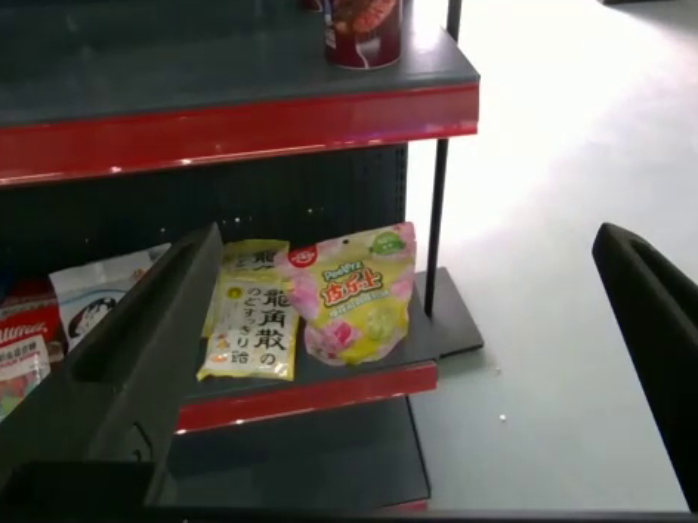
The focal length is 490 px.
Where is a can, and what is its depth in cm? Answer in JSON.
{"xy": [361, 12], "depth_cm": 36.7}
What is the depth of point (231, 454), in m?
1.016
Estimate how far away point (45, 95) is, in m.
0.379
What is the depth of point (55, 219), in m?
0.770
